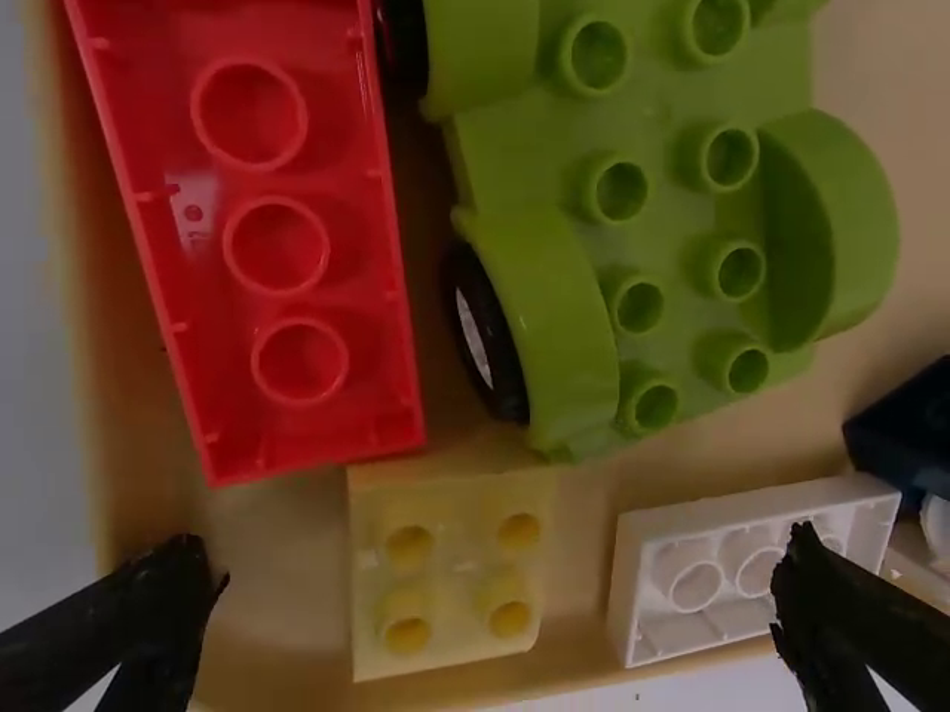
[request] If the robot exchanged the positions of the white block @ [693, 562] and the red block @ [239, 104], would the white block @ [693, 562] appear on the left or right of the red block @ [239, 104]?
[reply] left
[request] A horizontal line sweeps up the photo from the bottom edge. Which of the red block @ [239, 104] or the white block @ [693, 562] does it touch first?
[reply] the white block
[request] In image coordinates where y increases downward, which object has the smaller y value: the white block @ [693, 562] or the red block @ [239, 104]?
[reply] the red block
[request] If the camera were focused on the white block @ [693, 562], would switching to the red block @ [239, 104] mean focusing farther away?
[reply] no
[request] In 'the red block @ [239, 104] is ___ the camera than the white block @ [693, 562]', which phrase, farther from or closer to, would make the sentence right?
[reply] closer to
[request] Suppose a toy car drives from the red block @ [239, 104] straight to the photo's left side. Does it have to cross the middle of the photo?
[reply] no
